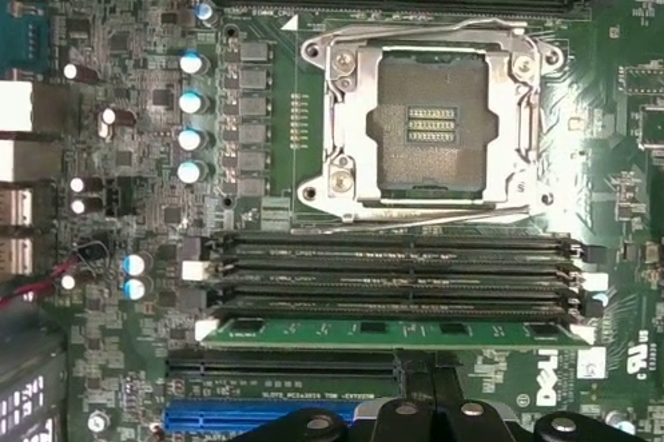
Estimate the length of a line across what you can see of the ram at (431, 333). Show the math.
Physical size ≈ 13.4 cm
Endpoints: (207, 333), (577, 333)
Apparent size = 577 − 207 = 370 px
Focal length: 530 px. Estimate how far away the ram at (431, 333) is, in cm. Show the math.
Distance from the camera = focal length × physical size / apparent size = 530 × 13.4 / 370 = 19.2 cm
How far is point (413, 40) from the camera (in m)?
0.205
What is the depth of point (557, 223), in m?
0.211
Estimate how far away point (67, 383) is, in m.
0.208
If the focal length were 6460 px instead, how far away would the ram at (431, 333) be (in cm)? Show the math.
Distance from the camera = focal length × physical size / apparent size = 6460 × 13.4 / 370 = 234.0 cm
